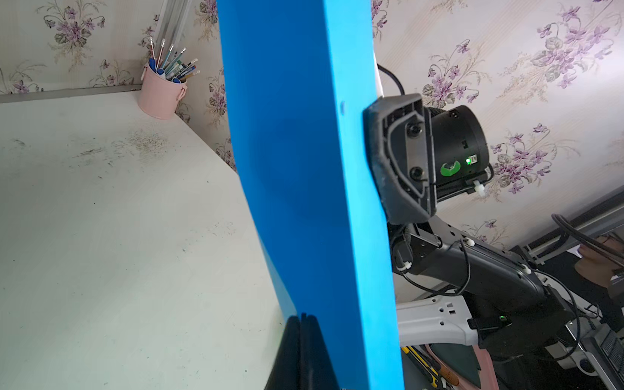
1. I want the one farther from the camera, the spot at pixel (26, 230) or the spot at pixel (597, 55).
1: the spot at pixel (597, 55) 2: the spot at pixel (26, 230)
1
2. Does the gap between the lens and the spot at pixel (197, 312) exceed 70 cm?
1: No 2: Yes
1
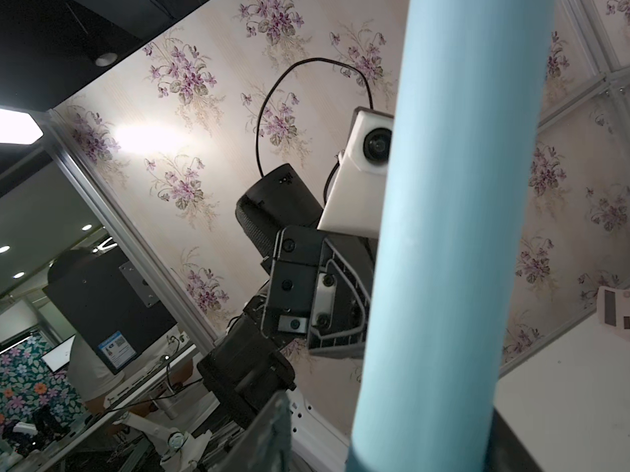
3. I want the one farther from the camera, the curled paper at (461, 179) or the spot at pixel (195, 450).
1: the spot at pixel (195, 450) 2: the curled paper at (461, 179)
1
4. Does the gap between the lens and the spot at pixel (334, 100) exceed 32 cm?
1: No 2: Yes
2
